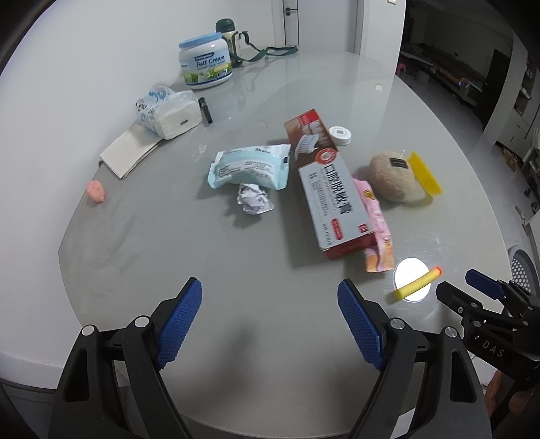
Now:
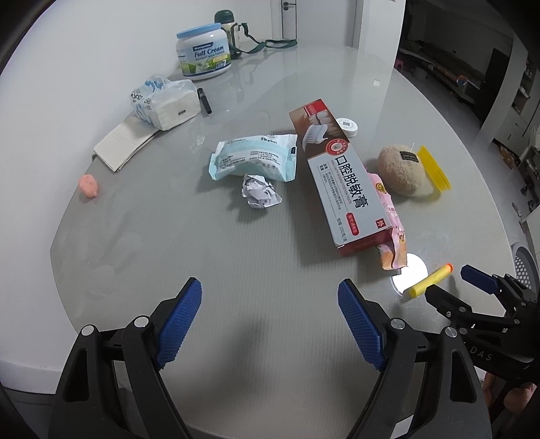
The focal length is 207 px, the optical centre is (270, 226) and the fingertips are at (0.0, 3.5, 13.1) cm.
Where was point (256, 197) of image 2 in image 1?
[250, 204]
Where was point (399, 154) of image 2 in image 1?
[389, 161]
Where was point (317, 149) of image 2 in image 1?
[308, 159]
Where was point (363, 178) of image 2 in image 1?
[349, 185]
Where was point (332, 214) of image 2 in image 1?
[319, 220]
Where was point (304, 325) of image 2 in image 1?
[296, 325]
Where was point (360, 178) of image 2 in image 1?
[346, 186]
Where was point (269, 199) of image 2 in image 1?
[262, 206]
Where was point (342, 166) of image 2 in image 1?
[330, 174]
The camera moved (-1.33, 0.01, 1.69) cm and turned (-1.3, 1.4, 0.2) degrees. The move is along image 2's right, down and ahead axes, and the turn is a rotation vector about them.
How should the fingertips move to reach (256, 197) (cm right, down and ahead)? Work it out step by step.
Same point in image 1: (250, 204)
Lens distortion: small
Without the rotation = (250, 204) rotated by (1.3, -1.4, -0.2) degrees = (245, 199)
Disparity in x = 245 - 256 = -11 px
Pixels from centre = 245 - 270 = -25 px
Depth = (focal length * move right - pixels from centre * move ahead) / disparity = (207 * (-1.33) - (-25) * 1.69) / (-11) = (-275.31 - (-42.25)) / (-11) = -233.06 / (-11) = 21.2 cm
Right of the camera = (x - centre x) * depth / focal length = (256 - 270) * 21.2 / 207 = -1.4 cm
Down from the camera = (y - centre y) * depth / focal length = (197 - 226) * 21.2 / 207 = -3.0 cm
Offset = (right, down, depth) - fingertips = (-1.4, -3.0, 21.2) - (0.0, 3.5, 13.1) = (-1.4, -6.5, 8.1) cm
Between the fingers? no
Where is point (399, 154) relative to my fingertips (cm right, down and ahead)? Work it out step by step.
Same point in image 1: (389, 161)
Lens distortion: too large to triangulate
Depth: about 20.9 cm
Right of the camera: about 16.0 cm
Down from the camera: about -8.8 cm
Offset = (right, down, depth) - fingertips = (16.0, -8.8, 20.9) - (0.0, 3.5, 13.1) = (16.0, -12.3, 7.8) cm
Between the fingers? no
